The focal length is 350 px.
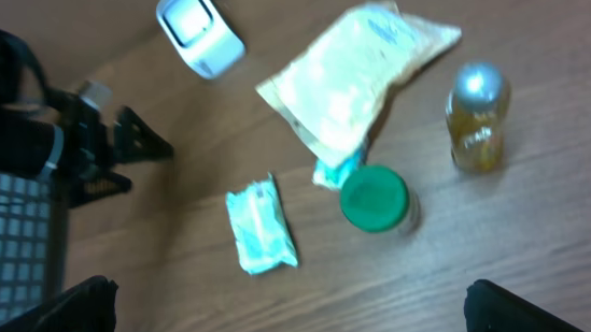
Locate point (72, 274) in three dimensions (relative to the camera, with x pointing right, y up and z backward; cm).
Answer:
(-40.8, -19.9, -63.7)

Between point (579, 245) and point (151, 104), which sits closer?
point (579, 245)

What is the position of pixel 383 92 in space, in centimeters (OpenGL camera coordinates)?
(10.4, 8.6, -41.0)

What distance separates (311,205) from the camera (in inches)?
17.85

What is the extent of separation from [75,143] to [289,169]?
25.2 cm

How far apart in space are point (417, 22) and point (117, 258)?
23.27 inches

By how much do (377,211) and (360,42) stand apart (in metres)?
0.219

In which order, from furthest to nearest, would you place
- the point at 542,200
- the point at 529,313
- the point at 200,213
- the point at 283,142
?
the point at 200,213
the point at 283,142
the point at 542,200
the point at 529,313

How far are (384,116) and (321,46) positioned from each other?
119mm

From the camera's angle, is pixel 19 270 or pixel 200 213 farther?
pixel 19 270

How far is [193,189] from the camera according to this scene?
21.76 inches

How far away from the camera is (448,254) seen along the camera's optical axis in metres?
0.367

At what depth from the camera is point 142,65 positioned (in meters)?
0.696

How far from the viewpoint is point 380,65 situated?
41.7cm

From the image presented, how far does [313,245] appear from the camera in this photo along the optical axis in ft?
1.439

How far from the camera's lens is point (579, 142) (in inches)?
13.26

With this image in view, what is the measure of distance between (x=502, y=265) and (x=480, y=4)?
0.304 metres

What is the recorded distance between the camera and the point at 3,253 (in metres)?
0.555

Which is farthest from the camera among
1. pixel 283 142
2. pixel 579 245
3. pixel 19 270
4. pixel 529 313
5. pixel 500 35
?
pixel 19 270

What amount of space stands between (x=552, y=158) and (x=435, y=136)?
115 millimetres

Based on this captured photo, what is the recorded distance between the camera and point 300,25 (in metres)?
0.535

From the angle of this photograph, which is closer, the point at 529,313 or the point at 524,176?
the point at 529,313

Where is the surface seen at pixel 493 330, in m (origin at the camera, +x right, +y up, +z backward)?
(0.048, -0.040, -0.083)
